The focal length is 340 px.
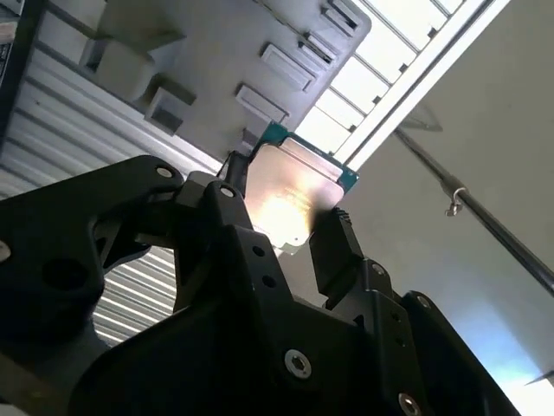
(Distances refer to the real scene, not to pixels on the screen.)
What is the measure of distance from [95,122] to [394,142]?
1.113m

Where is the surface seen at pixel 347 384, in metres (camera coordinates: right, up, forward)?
(0.015, -0.037, 0.070)

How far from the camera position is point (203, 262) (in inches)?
3.66

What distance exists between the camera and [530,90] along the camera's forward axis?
118.9 cm

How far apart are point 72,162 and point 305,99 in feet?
0.933

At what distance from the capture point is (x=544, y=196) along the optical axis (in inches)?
55.52

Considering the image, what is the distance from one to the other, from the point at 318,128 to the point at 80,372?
362 mm

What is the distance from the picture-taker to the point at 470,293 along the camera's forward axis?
1.693 metres

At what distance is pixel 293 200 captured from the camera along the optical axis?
0.484ft

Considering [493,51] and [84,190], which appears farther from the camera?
[493,51]

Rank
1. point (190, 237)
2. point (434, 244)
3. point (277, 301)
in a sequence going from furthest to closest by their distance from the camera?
point (434, 244) > point (190, 237) > point (277, 301)

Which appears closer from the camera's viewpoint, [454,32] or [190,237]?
[190,237]

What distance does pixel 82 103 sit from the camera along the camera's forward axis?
1.212 feet

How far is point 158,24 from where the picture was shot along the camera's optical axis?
0.327 meters

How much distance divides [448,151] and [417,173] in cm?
13.8

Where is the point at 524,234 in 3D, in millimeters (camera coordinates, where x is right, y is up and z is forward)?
(1107, -120, 1513)

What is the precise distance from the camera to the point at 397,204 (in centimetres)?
141.7
